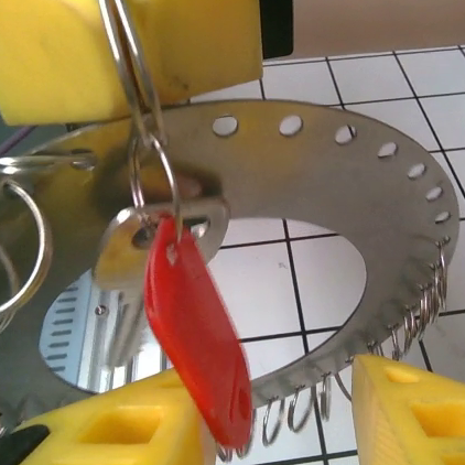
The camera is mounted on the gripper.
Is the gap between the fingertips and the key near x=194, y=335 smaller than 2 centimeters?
Nope.
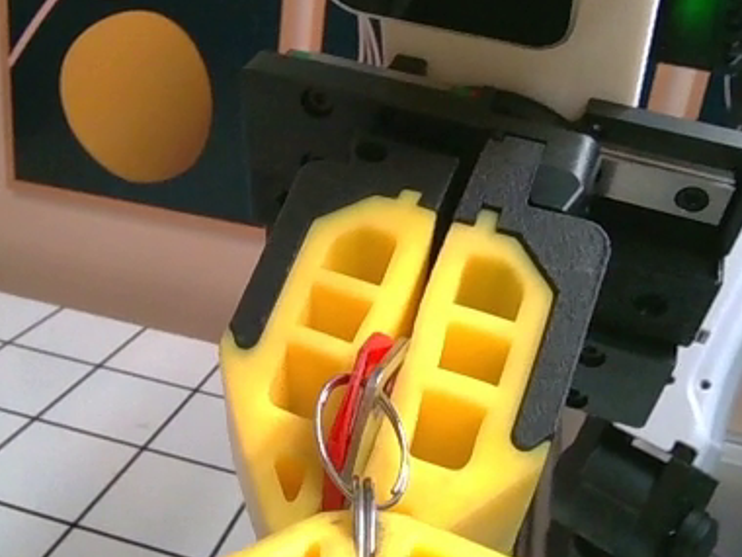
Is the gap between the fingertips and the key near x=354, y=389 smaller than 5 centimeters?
Yep.
